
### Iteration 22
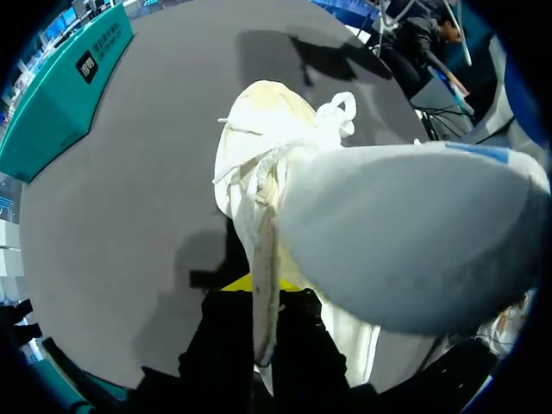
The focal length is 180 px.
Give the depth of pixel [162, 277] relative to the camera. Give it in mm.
Pixel [162, 277] sits about 150 millimeters away.


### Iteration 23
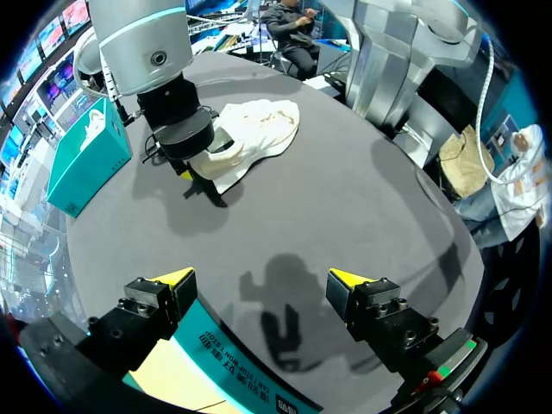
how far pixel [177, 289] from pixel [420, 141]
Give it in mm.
Best guess: 1189 millimeters.

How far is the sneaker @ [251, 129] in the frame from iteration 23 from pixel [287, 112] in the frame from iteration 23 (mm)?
approx 114 millimeters

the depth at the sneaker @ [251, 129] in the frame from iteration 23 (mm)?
304 millimeters or so.

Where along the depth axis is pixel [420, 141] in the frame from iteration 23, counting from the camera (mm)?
Around 727 millimeters.

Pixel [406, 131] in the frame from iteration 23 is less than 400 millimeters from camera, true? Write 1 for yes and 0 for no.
0

